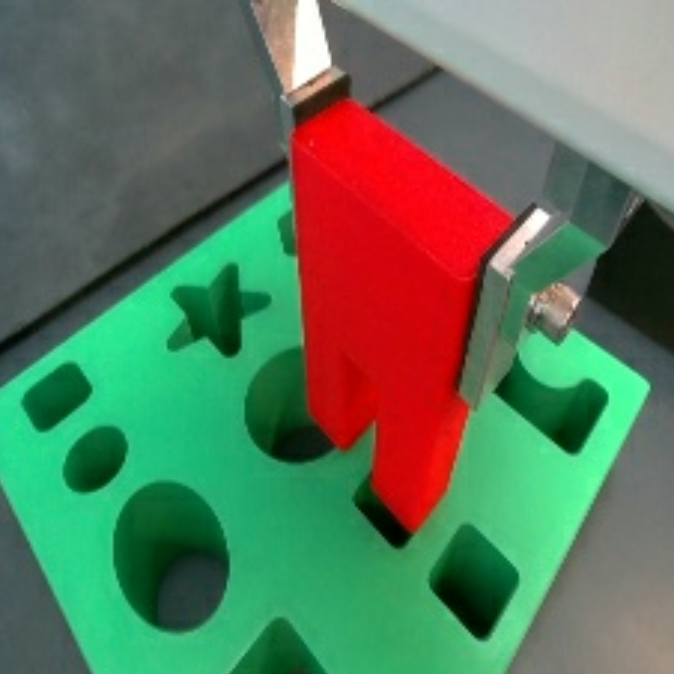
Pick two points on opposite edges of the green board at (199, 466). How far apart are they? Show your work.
Real size ≈ 24.1 cm
Edges: (21, 376), (524, 631)
Apparent size = √((524 − 21)² + (631 − 376)²) = 564 px
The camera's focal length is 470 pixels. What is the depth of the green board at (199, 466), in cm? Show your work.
Distance from the camera = focal length × real size / apparent size = 470 × 24.1 / 564 = 20.1 cm
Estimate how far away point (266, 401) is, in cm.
24.0
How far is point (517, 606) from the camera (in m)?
0.169
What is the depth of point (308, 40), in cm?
13.4
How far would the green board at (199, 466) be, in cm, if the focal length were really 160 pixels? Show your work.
Distance from the camera = focal length × real size / apparent size = 160 × 24.1 / 564 = 6.8 cm
